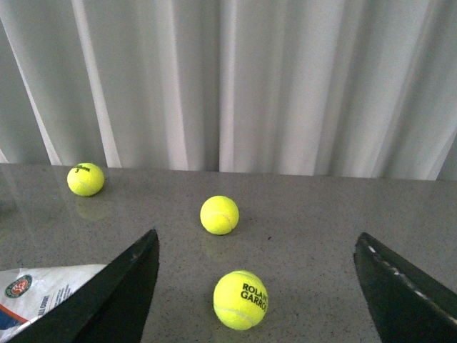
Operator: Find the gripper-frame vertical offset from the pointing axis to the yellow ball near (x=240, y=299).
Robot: 22 cm down
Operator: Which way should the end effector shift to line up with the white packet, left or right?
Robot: left
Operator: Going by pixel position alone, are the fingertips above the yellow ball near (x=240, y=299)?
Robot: yes
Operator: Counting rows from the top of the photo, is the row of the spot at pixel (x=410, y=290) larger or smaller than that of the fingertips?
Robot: larger
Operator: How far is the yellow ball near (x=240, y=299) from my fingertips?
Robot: roughly 25 cm
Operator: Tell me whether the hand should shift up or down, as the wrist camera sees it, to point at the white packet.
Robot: down
